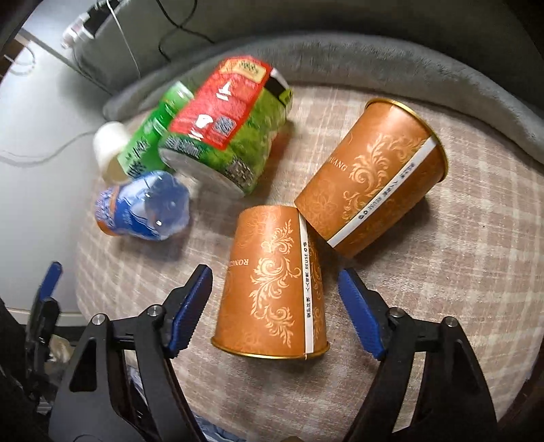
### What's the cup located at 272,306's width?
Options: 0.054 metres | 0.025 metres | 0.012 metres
0.054 metres

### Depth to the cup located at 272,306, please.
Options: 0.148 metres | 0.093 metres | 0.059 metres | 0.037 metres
0.093 metres

